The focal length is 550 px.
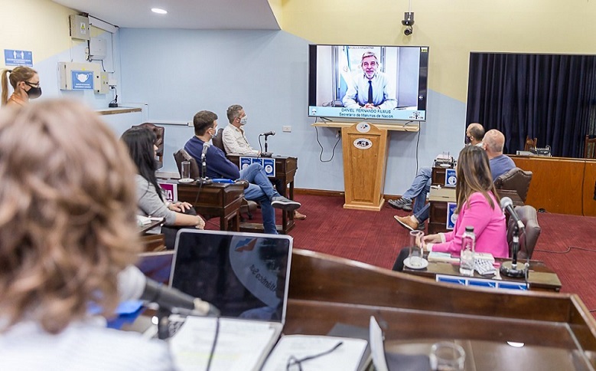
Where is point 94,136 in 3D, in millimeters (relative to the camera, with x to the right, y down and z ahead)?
(-238, -57, 638)

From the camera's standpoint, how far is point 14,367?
1.91ft

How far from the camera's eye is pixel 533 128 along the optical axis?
25.9 feet

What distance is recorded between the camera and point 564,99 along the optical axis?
774 cm

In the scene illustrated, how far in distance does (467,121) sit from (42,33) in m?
5.67

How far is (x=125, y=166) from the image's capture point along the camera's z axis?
661 mm

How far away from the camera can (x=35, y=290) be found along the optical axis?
596mm

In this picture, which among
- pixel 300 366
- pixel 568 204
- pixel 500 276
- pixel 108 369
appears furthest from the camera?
pixel 568 204

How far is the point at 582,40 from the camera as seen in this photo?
20.0ft

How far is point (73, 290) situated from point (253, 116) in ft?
21.9

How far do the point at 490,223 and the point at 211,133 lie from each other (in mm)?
2824

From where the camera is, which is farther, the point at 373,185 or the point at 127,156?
the point at 373,185

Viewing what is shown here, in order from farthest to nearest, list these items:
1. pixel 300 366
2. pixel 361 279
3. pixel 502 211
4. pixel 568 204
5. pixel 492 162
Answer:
pixel 568 204
pixel 492 162
pixel 502 211
pixel 361 279
pixel 300 366

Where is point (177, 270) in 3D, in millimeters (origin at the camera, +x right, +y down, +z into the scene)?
(-322, 227, 1456)

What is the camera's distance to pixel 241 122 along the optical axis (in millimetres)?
6133

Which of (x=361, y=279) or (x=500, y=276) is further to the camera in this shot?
(x=500, y=276)

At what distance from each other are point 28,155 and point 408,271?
1851 millimetres

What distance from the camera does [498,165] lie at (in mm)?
4832

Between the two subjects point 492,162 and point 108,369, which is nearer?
point 108,369

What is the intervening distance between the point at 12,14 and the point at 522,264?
5.69 metres

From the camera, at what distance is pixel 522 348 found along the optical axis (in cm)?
128

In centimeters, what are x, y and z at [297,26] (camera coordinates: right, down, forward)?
(-1, -198, 683)

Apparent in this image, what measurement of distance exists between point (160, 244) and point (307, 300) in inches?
50.2
